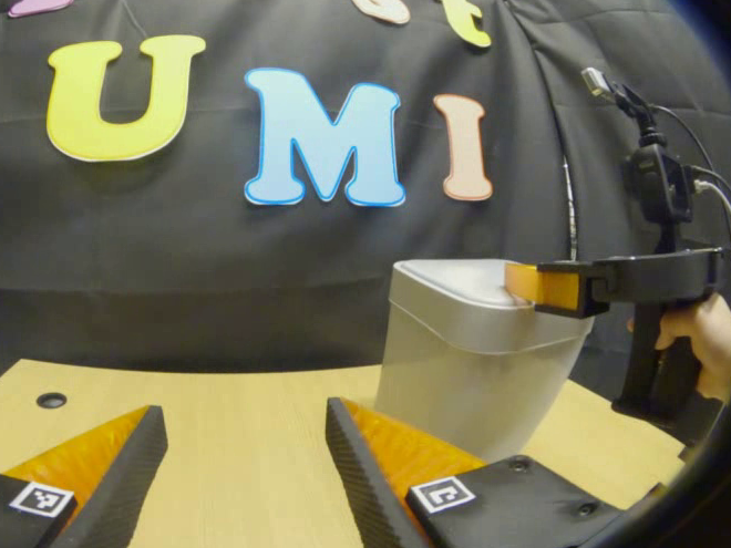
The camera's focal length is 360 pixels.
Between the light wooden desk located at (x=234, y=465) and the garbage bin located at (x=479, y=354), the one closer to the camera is the garbage bin.
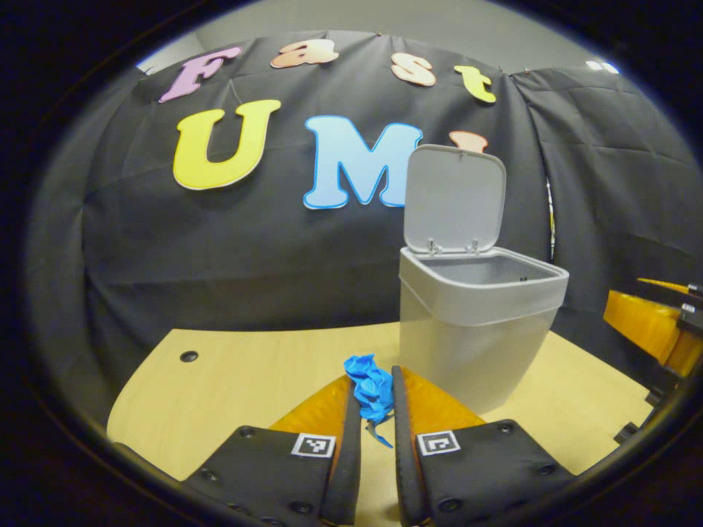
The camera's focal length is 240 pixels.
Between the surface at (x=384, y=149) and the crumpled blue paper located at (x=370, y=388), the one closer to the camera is the crumpled blue paper located at (x=370, y=388).
